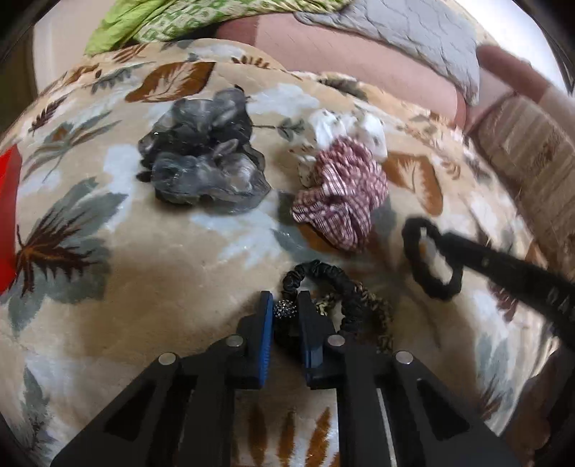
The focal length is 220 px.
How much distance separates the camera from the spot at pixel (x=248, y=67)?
26.5 cm.
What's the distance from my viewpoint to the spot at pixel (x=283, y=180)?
18.5 cm.
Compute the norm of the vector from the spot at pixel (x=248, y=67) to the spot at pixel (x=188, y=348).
37.0 cm.
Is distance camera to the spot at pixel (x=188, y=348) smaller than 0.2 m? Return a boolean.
True
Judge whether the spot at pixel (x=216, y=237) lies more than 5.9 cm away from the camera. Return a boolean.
True
